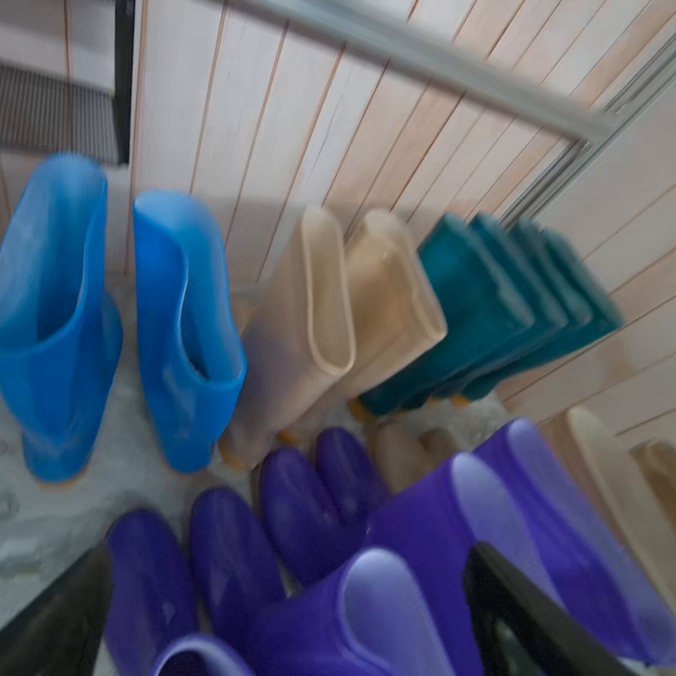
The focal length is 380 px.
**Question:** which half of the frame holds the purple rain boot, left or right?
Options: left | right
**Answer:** left

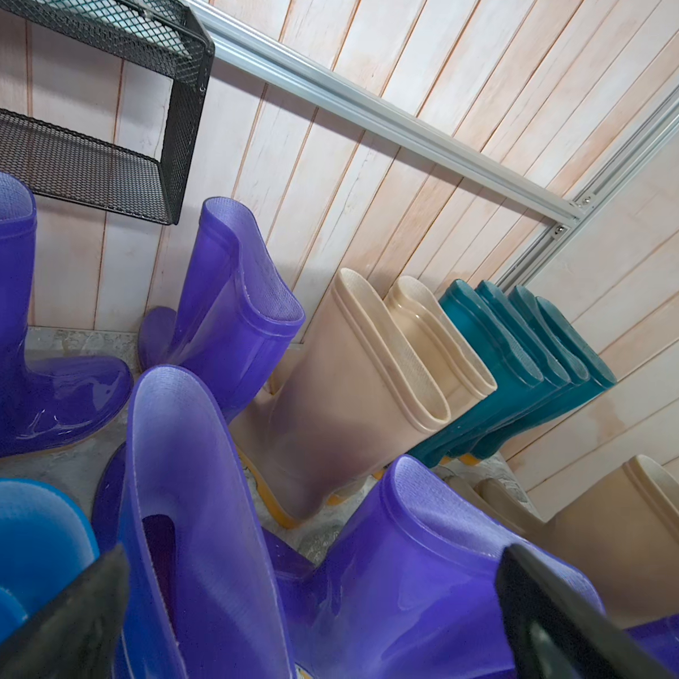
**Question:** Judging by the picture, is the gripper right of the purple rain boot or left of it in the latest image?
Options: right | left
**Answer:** right

